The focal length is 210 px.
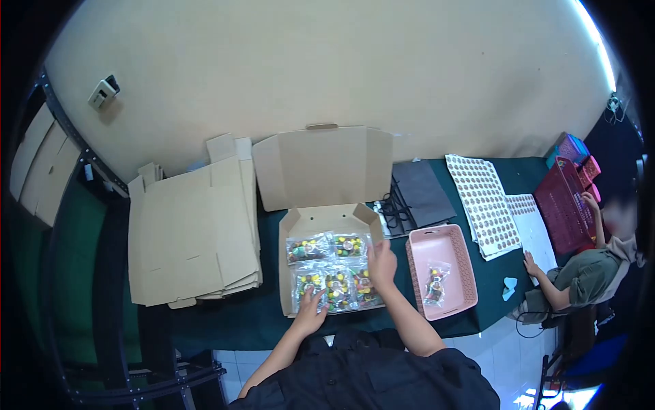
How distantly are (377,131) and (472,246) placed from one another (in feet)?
1.906

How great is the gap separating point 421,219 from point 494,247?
1.311 ft

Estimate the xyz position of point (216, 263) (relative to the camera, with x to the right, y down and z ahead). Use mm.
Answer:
(-280, 135, 444)

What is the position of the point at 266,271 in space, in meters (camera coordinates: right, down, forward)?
(-0.228, 0.224, 0.697)

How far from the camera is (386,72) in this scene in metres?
0.645

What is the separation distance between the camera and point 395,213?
773mm

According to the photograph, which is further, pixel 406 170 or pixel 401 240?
pixel 406 170

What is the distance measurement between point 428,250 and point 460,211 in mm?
243

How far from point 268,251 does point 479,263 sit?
31.64 inches

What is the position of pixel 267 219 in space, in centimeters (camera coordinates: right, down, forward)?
(-23.6, 4.3, 75.2)

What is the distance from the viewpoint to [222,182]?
0.564 meters

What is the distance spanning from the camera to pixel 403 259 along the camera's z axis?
0.730m

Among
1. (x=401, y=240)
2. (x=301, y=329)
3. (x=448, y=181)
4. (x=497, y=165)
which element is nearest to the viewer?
(x=301, y=329)

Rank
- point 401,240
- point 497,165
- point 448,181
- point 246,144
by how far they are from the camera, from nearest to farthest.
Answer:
point 246,144, point 401,240, point 448,181, point 497,165

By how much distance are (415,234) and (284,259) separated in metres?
0.468

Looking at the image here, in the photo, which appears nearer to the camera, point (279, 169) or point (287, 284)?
point (287, 284)

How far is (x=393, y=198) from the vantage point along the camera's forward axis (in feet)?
2.618

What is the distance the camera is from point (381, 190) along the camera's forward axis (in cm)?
78.0

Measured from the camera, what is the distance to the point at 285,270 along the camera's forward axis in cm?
64.2

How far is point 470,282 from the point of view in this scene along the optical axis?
2.005 feet

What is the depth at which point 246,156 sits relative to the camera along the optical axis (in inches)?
24.09

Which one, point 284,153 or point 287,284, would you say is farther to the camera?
point 284,153

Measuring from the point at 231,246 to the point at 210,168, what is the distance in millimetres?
287
